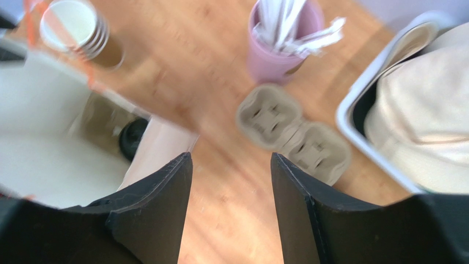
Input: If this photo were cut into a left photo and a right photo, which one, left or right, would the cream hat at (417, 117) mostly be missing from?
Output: Left.
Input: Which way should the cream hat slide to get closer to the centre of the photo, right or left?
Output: Left.
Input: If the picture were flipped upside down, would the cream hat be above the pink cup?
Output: Yes.
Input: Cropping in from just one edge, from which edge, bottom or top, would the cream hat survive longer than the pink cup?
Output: Top.
